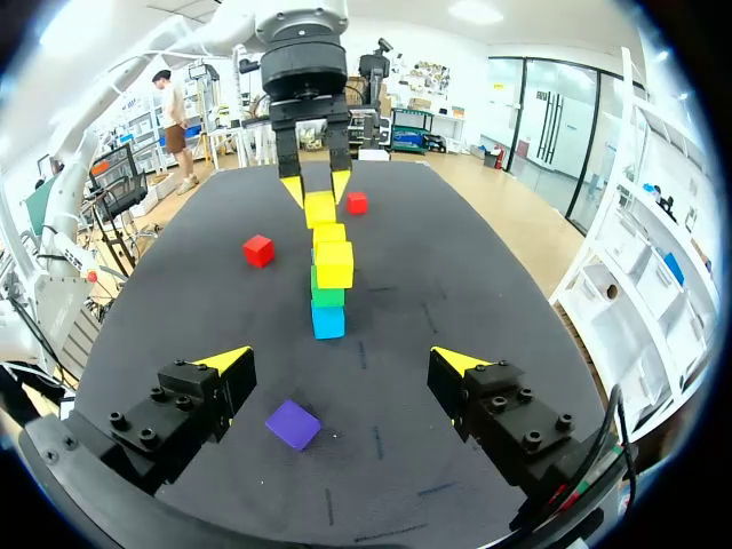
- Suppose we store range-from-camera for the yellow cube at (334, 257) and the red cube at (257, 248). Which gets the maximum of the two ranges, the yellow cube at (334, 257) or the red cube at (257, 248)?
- the red cube
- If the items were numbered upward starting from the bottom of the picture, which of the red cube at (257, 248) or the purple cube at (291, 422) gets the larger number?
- the red cube
